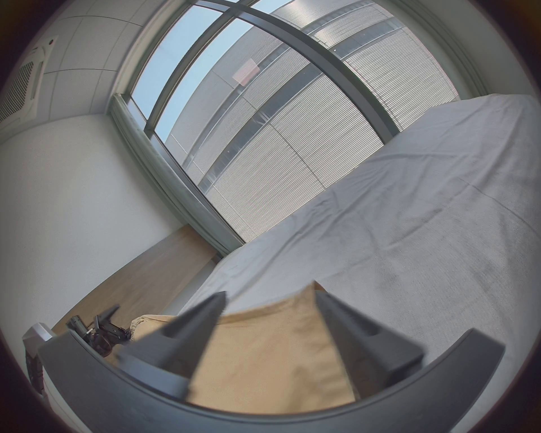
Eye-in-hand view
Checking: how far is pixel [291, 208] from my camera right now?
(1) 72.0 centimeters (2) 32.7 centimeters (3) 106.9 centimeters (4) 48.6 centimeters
3
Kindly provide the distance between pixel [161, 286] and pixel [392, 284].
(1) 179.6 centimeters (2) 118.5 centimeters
2
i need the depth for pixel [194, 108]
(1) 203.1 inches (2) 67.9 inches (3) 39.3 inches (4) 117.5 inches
3
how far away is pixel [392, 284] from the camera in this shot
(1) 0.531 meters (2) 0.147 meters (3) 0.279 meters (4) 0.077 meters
2
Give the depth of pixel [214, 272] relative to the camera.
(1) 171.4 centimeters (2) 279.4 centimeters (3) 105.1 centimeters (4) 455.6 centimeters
3
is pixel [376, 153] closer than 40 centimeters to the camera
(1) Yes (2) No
2
